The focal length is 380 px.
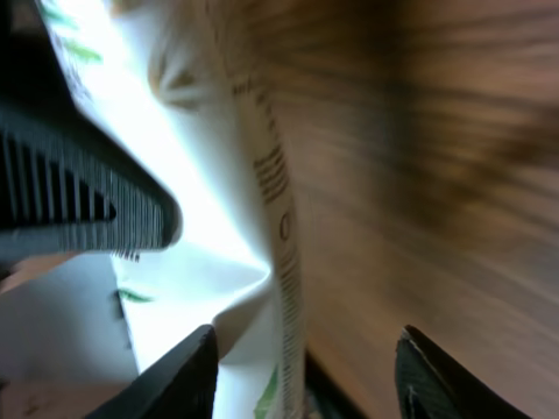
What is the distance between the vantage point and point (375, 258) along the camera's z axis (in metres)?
0.188

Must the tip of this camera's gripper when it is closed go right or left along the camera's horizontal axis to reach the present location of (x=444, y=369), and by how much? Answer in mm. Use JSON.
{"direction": "right", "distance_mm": 24}

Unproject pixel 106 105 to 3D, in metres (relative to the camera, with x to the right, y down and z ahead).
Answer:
(-0.039, -0.024, 0.088)

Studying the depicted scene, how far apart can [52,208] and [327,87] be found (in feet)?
0.344

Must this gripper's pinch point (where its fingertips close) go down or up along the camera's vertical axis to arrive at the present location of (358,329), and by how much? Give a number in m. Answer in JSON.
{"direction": "down", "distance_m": 0.049}

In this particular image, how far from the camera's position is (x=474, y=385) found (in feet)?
0.202

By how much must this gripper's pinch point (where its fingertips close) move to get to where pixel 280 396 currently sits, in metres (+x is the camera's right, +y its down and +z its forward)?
(-0.006, 0.022, 0.020)

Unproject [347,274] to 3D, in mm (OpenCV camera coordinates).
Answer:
(42, 39, 226)

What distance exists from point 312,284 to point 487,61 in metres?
0.229

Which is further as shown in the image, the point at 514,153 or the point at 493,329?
the point at 493,329

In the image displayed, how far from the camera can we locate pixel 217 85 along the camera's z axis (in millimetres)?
83

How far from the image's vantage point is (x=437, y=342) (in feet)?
0.579

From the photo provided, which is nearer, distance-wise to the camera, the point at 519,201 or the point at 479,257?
the point at 519,201

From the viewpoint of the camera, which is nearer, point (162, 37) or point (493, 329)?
point (162, 37)

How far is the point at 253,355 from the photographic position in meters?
0.108

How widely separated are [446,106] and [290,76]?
84 millimetres

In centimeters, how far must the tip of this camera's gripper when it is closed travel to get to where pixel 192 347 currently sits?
2.9

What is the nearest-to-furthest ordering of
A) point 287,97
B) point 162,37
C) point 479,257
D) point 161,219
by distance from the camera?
point 162,37, point 161,219, point 479,257, point 287,97

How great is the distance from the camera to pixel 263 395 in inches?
4.43

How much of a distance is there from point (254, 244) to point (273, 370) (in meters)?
0.041

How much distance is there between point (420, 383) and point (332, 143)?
0.114 metres

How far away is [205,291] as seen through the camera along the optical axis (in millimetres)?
104

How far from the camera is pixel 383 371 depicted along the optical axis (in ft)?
0.843

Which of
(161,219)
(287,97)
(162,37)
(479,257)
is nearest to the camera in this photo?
(162,37)

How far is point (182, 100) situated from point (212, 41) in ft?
0.046

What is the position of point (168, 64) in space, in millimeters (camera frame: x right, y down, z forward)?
(-22, -30, 78)

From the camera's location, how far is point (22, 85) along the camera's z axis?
9.4 centimetres
